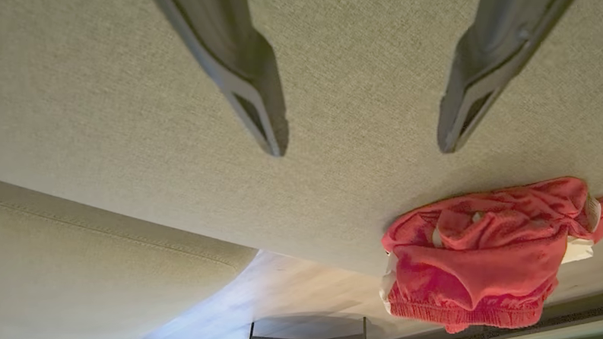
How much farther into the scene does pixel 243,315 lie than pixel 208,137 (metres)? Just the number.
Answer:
2.021
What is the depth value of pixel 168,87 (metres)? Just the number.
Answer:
0.253
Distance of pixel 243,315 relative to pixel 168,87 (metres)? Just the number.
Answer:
2.269
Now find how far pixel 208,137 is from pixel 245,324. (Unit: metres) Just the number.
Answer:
2.460
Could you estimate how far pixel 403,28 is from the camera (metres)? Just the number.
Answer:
0.208
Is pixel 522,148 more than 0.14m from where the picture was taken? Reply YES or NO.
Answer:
YES.
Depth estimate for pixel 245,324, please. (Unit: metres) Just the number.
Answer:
2.505
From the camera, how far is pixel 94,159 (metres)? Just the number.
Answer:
0.330
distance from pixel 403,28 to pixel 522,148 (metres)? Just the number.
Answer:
0.154
